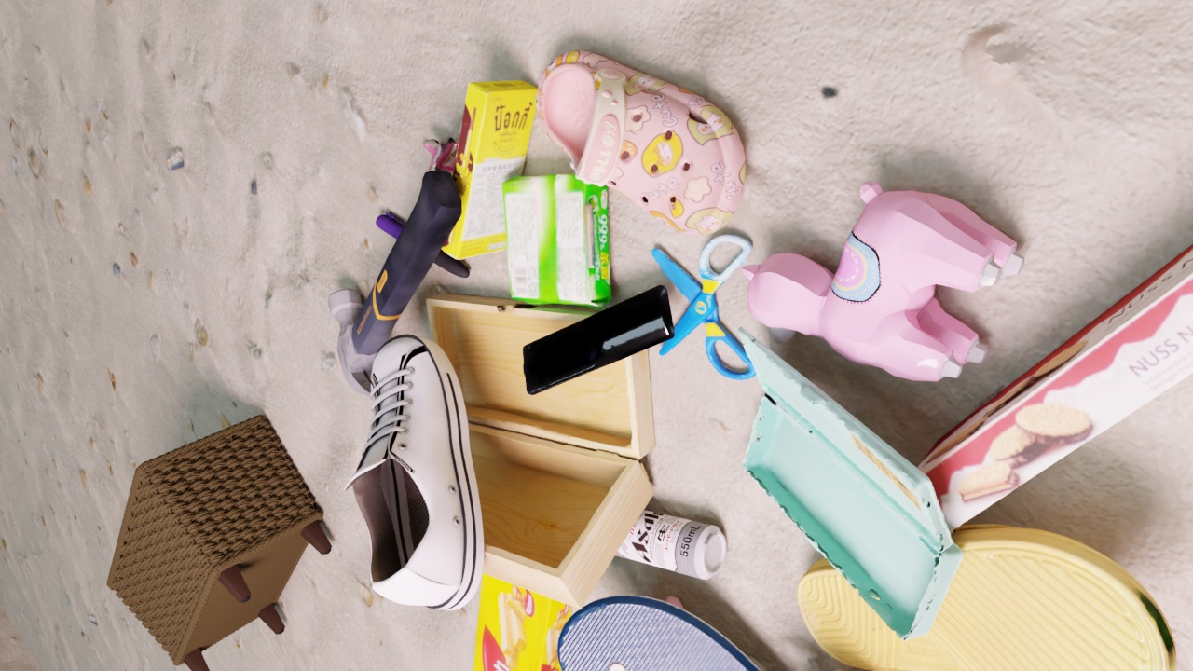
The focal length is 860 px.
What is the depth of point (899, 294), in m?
0.502
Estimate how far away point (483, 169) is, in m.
0.710
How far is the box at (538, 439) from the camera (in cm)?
76.7
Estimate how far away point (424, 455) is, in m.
0.666
